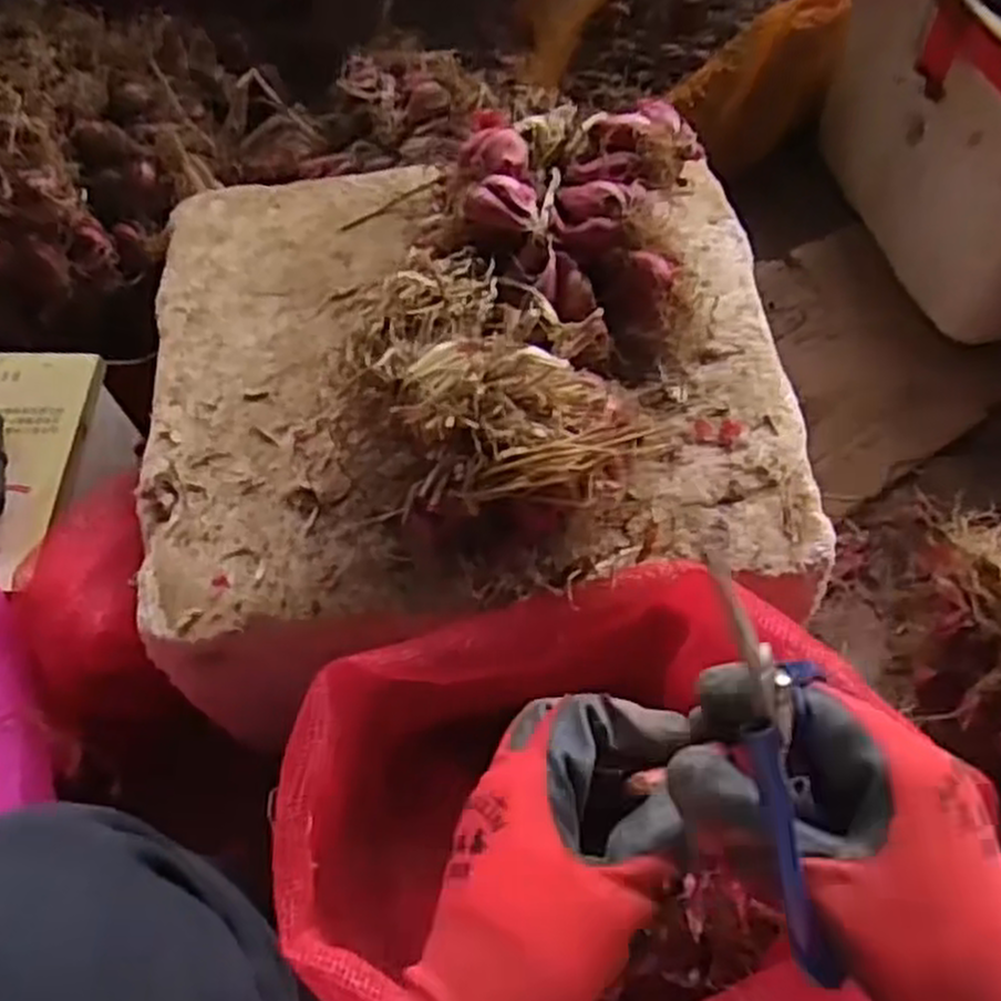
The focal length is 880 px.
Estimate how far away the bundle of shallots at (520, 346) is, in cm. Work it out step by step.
Opposite edges: (535, 113), (532, 540)
Actual size ~ 27.5 cm
Apparent size = sqrt((535 - 532)**2 + (540 - 113)**2) = 427 px
Distance from the camera = focal length * actual size / apparent size = 880 * 27.5 / 427 = 56.7 cm
